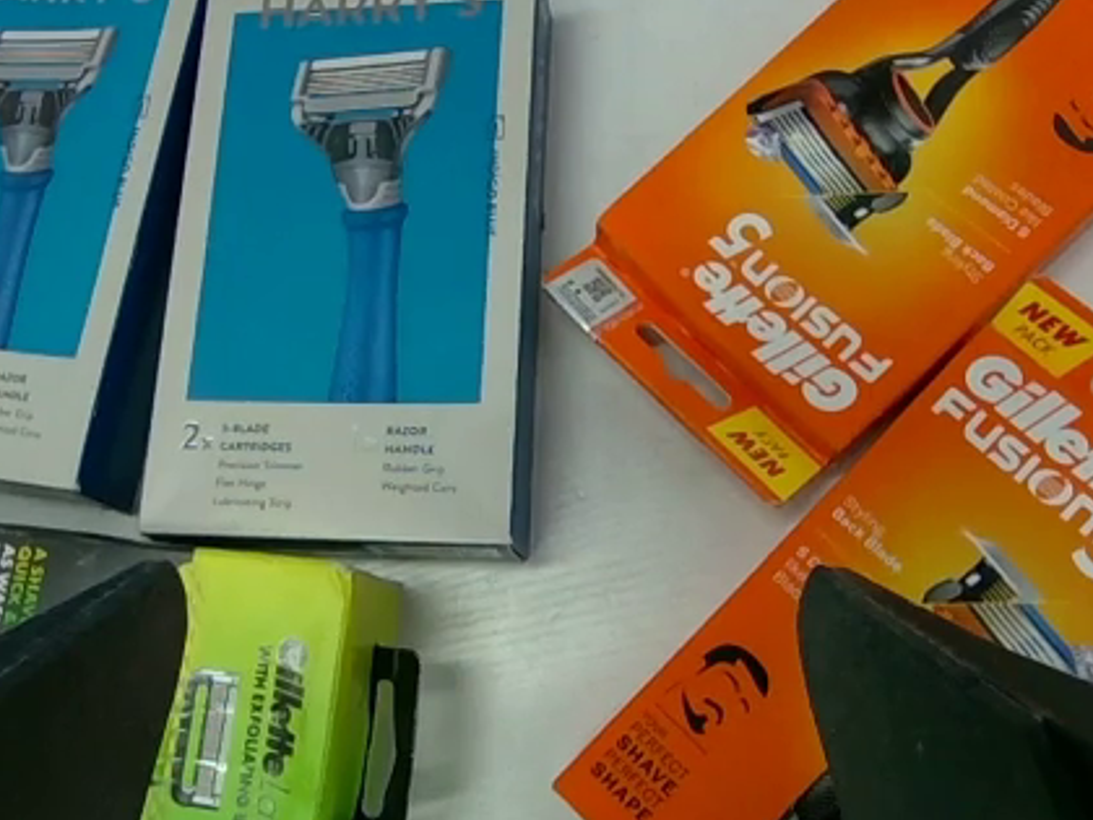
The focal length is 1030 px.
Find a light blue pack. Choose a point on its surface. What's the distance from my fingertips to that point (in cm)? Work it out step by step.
Where the fingertips would meet: at (471, 573), depth ~ 14.9 cm
Light blue pack: at (350, 342), depth ~ 30.4 cm
Forward = object depth - fingertip depth = 30.4 - 14.9 = 15.5 cm
Right of the fingertips ~ -3.9 cm
Down from the fingertips ~ -4.9 cm
Total distance = sqrt(forward**2 + right**2 + down**2) = sqrt(15.5**2 + (-3.9)**2 + (-4.9)**2) = 16.7 cm
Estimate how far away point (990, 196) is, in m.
0.291
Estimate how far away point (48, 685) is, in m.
0.106
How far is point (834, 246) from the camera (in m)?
0.296
